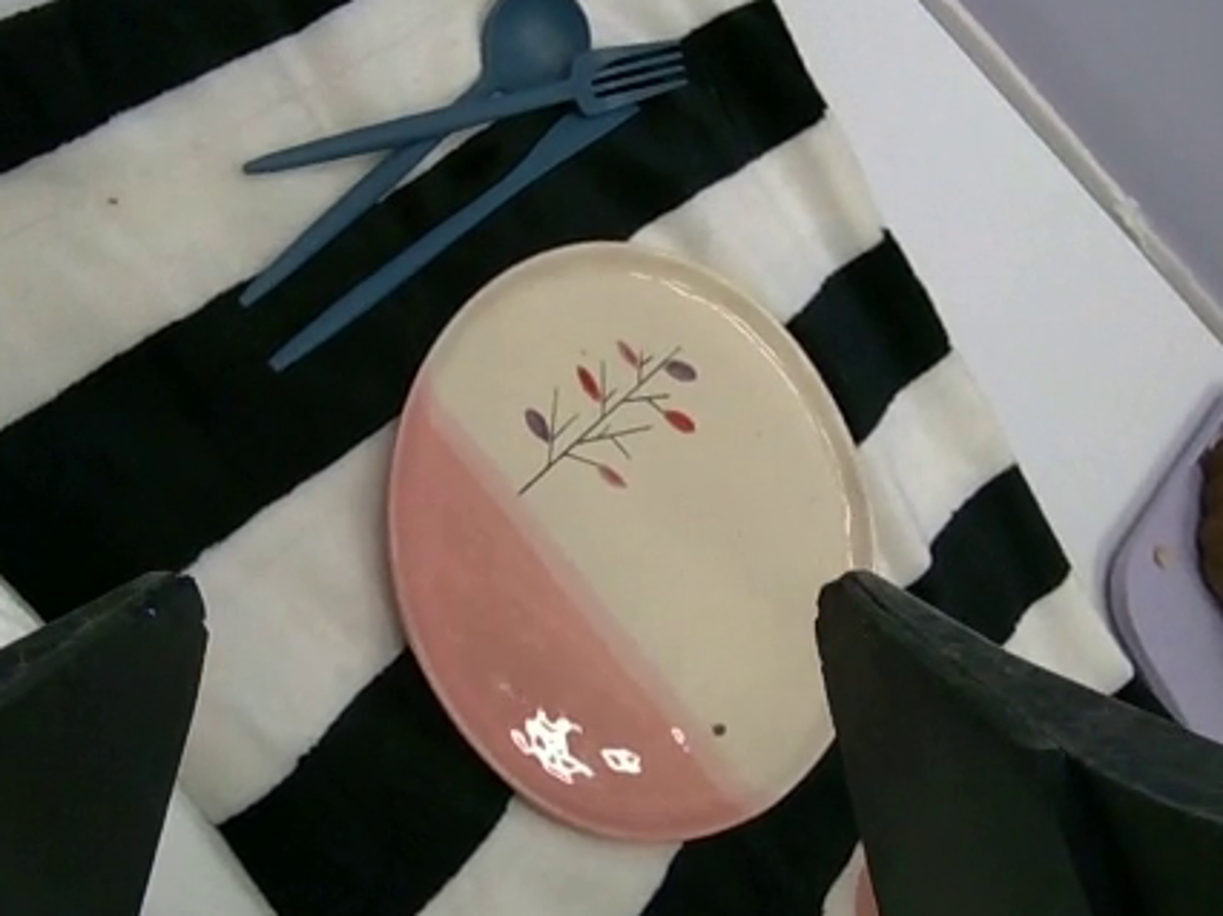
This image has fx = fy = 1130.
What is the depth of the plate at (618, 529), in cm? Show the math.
Actual size ≈ 20.7 cm
Edge pixels: (562, 822), (683, 263)
Size in pixels = √((683 − 562)² + (822 − 263)²) = 572 px
Depth = focal length × actual size ÷ size in pixels = 1130 × 20.7 ÷ 572 = 40.9 cm
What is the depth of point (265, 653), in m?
0.322
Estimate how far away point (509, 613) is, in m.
0.363
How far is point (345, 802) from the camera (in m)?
0.325
